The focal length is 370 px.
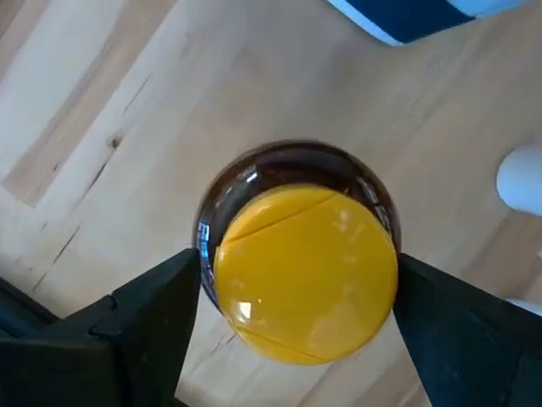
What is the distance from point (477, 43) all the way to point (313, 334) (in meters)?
0.207

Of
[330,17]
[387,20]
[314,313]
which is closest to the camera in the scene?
[314,313]

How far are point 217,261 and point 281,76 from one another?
154mm

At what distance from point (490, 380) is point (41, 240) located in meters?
0.247

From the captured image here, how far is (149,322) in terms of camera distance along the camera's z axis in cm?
7.0

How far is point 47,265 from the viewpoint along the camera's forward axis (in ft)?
0.757

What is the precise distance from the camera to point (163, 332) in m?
0.076

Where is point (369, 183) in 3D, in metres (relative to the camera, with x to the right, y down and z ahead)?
(0.029, -0.006, 0.107)

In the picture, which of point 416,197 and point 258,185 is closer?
point 258,185

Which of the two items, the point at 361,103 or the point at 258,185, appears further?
the point at 361,103

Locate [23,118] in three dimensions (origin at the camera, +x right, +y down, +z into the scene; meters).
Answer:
(-0.150, -0.052, 0.218)

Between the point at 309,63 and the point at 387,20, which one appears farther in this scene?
the point at 309,63

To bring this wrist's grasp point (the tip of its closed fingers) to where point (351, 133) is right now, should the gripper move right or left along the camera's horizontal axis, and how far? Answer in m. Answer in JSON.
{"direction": "right", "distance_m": 0.040}

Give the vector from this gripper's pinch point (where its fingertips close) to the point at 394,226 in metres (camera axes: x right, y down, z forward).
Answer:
(0.029, -0.013, 0.002)

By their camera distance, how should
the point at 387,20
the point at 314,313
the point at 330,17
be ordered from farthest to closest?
the point at 330,17 > the point at 387,20 > the point at 314,313

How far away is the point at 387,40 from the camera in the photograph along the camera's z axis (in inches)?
7.89

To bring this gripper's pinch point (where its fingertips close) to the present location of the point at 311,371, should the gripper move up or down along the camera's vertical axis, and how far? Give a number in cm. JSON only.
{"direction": "down", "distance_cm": 9.1}

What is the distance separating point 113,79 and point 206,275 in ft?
0.530

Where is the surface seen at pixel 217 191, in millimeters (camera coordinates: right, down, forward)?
(-16, -4, 110)

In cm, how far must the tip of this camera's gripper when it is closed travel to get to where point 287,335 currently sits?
2.4

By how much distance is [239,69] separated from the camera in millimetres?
215

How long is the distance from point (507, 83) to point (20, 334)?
333 mm

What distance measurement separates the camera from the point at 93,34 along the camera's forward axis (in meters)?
0.211

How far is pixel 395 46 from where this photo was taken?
0.213m

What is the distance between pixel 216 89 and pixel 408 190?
13.1cm

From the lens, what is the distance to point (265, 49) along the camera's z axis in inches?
8.38

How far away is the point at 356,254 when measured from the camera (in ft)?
0.289
